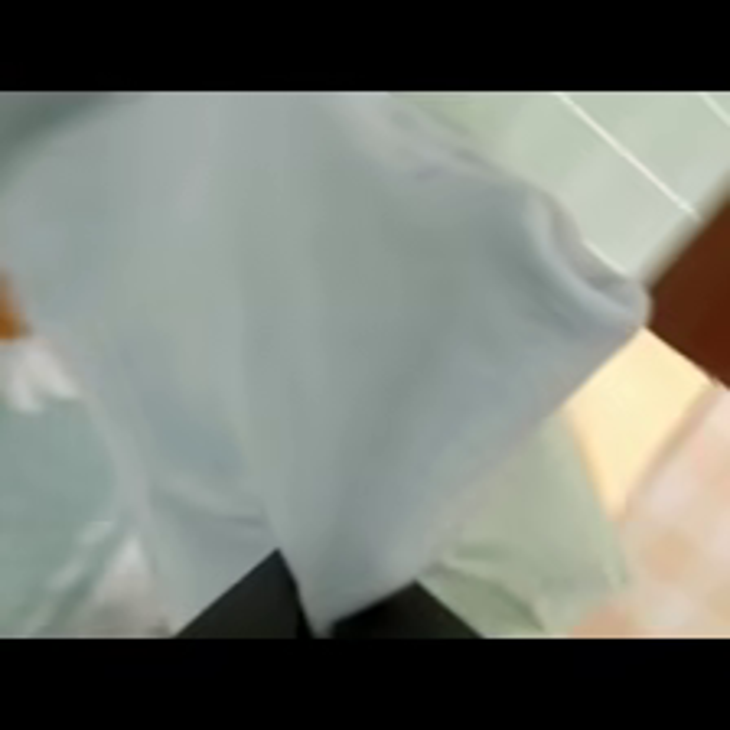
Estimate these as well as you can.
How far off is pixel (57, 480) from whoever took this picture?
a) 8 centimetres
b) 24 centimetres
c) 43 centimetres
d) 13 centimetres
c)
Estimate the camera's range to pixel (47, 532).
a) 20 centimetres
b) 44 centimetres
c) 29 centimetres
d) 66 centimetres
b)
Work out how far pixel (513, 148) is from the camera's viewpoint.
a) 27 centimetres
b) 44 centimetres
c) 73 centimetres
b)
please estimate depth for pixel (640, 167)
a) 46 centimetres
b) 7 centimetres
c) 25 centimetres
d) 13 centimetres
a)
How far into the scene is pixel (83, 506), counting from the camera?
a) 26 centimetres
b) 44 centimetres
b)
